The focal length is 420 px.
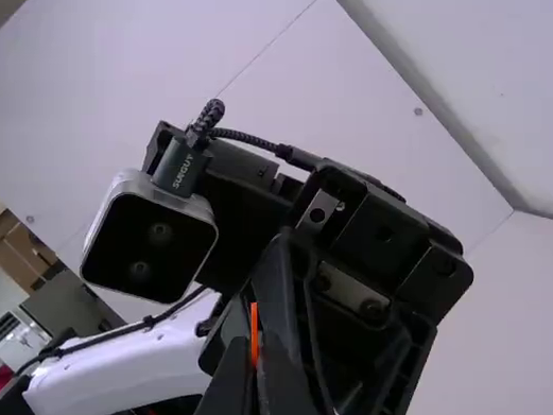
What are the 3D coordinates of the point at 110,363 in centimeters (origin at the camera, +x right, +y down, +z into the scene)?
(-12.2, 11.5, 30.0)

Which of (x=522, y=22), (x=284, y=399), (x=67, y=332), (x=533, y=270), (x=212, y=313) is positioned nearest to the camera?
(x=284, y=399)

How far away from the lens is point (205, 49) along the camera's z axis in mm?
809

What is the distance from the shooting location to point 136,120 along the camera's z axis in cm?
81.7

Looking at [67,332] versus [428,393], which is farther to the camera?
[428,393]

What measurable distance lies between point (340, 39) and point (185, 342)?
72.3 cm

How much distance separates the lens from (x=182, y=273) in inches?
6.27

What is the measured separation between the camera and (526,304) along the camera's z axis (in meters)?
0.69

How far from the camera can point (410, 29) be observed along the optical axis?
0.76m

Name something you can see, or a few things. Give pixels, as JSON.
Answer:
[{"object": "tie", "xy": [255, 330]}]

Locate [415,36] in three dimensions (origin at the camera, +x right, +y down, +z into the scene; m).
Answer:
(0.252, -0.310, 0.765)

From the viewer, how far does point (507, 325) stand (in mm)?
690

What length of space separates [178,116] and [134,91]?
3.92 inches

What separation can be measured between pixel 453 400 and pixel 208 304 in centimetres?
52.5

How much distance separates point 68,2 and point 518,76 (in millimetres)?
798

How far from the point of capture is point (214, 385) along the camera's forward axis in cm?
6.9

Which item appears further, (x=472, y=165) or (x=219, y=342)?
(x=472, y=165)

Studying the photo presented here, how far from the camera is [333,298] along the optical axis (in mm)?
146
